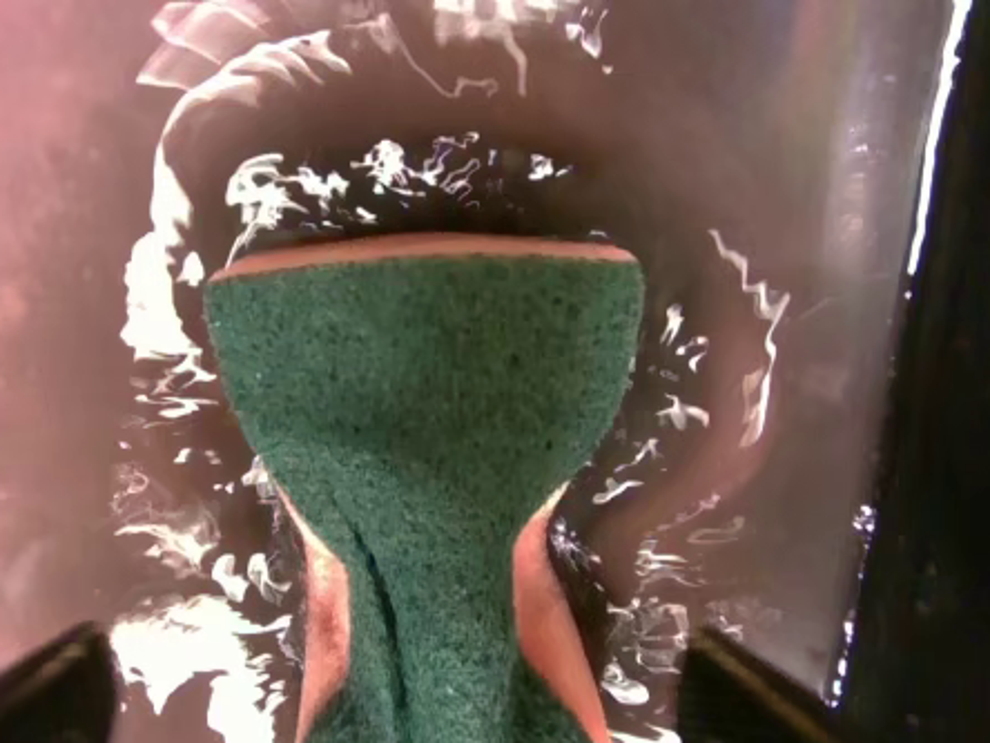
- the sponge lateral offset from jaws: 0.4 centimeters right.
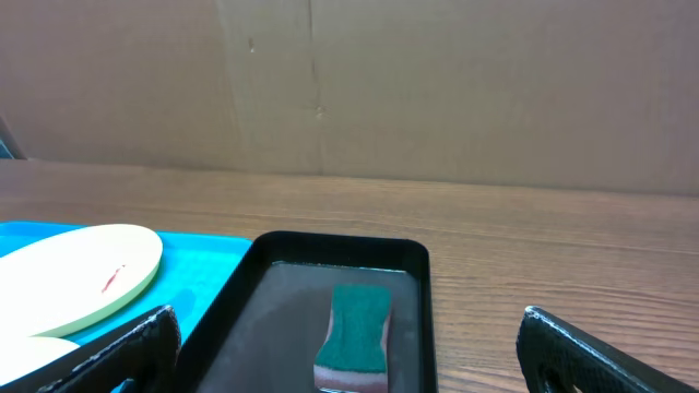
- the tray at pixel column 248, row 353 lateral offset from jaws: 8.4 centimeters left.
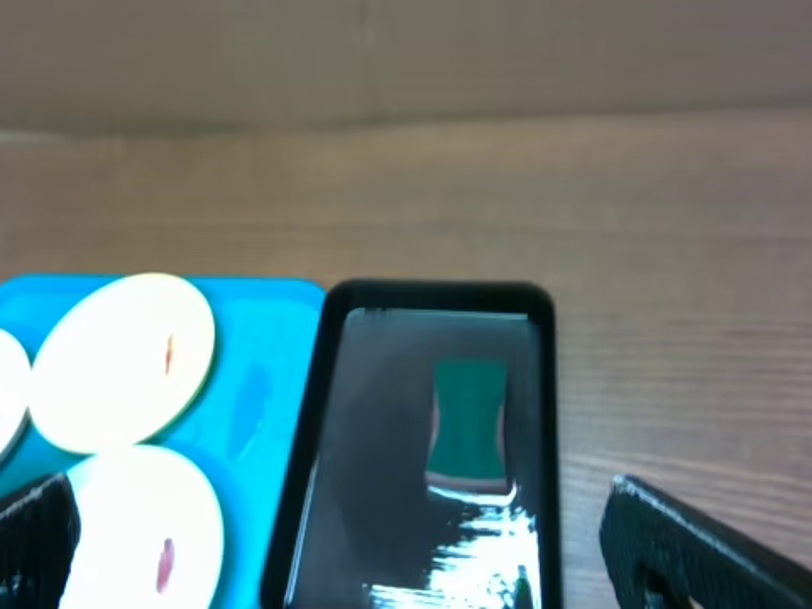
- the sponge lateral offset from jaws: 8.6 centimeters right.
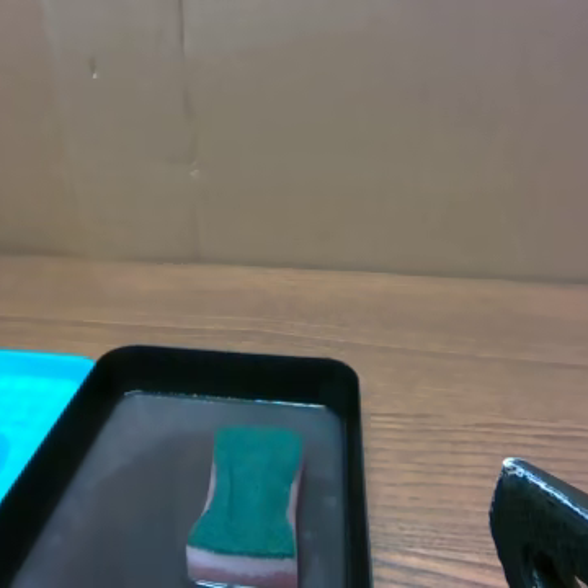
- the tray at pixel column 97, row 515 lateral offset from jaws: 8.2 centimeters left.
